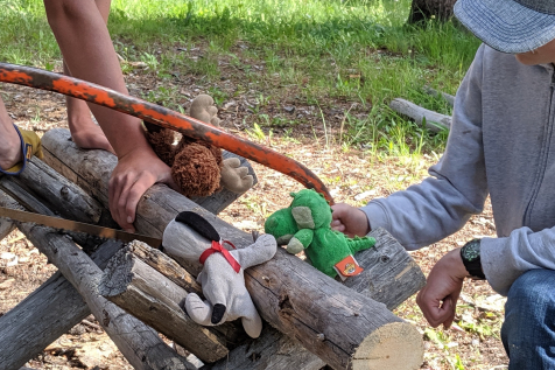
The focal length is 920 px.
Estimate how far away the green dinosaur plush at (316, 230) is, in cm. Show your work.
Edge pixels: (283, 207), (360, 272)
True size ≈ 23.3 cm
Apparent size = √((360 - 283)² + (272 - 207)²) = 101 px
Depth = focal length × true size / apparent size = 920 × 23.3 / 101 = 212.2 cm
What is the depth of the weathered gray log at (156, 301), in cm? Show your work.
Edge pixels: (105, 266), (229, 347)
True size ≈ 35.3 cm
Apparent size = √((229 - 105)² + (347 - 266)²) = 148 px
Depth = focal length × true size / apparent size = 920 × 35.3 / 148 = 219.4 cm
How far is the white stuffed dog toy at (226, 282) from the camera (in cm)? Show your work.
Edge pixels: (162, 232), (272, 258)
True size ≈ 24.7 cm
Apparent size = √((272 - 162)² + (258 - 232)²) = 113 px
Depth = focal length × true size / apparent size = 920 × 24.7 / 113 = 201.1 cm
